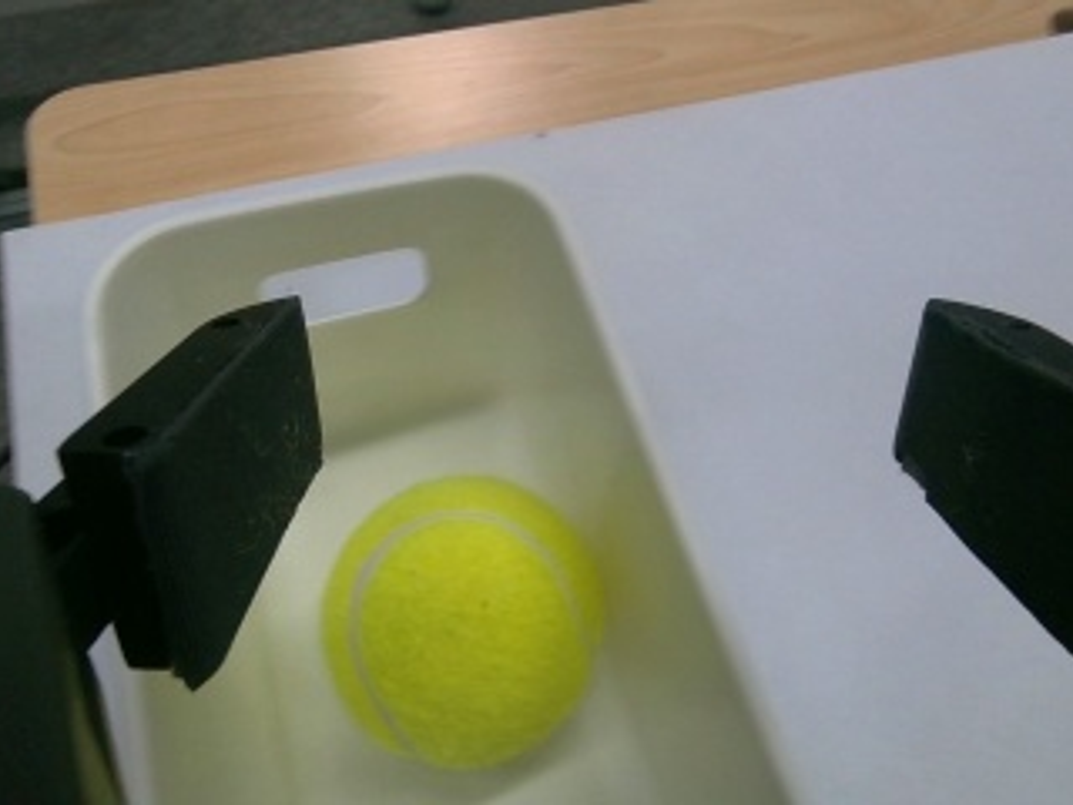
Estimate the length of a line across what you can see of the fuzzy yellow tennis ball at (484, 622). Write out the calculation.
True size ≈ 6.0 cm
Edges: (323, 622), (601, 622)
Size in pixels = 601 - 323 = 278 px
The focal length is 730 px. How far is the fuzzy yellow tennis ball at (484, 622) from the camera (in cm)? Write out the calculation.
Distance from the camera = focal length · true size / size in pixels = 730 · 6.0 / 278 = 15.8 cm
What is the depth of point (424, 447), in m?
0.233
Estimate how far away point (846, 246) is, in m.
0.295
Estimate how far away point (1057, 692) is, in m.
0.218
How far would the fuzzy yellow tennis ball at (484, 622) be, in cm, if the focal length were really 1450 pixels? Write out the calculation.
Distance from the camera = focal length · true size / size in pixels = 1450 · 6.0 / 278 = 31.3 cm
